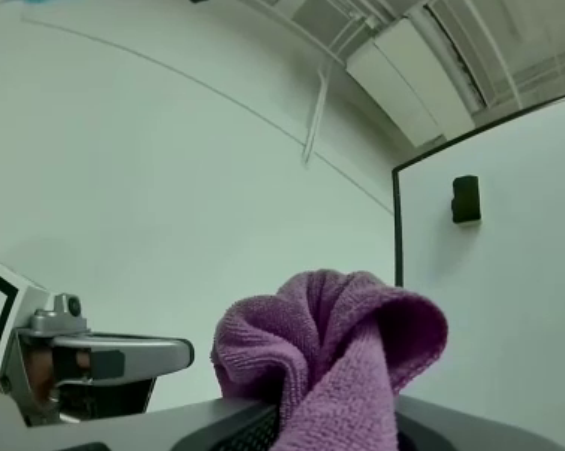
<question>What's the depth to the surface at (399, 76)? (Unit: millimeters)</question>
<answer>Estimated at 1307 millimeters.</answer>
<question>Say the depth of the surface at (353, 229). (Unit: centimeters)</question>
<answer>Its depth is about 113.6 centimeters.</answer>
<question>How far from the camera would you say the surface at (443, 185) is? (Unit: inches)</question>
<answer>18.3 inches, roughly.</answer>
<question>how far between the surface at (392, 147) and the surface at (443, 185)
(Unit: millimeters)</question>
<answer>1731 millimeters or so.</answer>
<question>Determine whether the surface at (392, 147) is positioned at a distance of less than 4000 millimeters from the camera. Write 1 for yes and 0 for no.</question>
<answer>1</answer>
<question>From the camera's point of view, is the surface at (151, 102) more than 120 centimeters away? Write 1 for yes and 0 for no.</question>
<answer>0</answer>
